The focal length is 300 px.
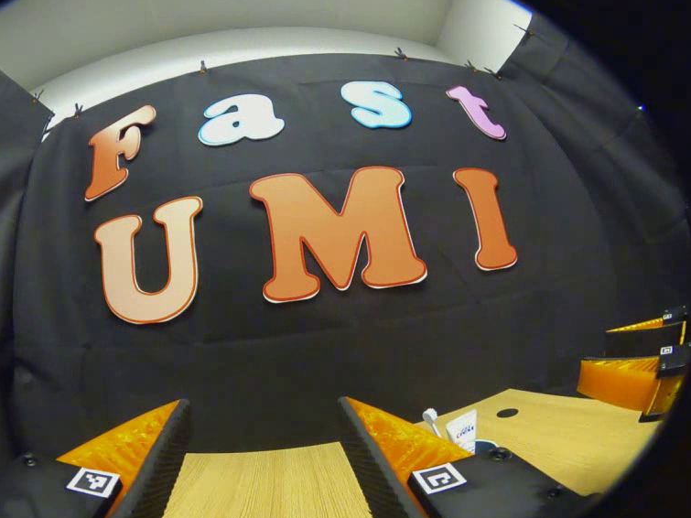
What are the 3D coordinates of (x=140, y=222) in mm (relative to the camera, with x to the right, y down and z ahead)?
(-422, -101, 503)

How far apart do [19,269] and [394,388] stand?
980 mm

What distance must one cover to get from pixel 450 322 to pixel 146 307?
0.64 metres

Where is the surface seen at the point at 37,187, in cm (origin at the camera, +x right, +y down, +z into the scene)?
(-81.7, -28.0, 45.1)

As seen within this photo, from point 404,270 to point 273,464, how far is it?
1.758ft

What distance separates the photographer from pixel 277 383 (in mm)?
497

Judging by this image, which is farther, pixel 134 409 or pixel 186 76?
pixel 186 76

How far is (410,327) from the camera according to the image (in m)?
0.58

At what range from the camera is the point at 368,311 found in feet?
1.85

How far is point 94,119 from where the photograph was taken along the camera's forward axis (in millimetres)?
541

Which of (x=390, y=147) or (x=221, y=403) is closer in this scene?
(x=221, y=403)

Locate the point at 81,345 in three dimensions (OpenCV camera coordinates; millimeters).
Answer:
(-546, 202, 405)

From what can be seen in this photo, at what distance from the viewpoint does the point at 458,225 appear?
656mm

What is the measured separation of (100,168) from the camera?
50.7 cm

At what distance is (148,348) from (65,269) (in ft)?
1.00

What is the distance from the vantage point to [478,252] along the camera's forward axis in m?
0.65

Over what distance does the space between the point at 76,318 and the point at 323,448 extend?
2.078ft

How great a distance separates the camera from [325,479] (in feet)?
1.47

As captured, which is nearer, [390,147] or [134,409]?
[134,409]

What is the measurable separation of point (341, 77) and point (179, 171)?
22.69 inches

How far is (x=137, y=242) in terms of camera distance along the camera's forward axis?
0.49m
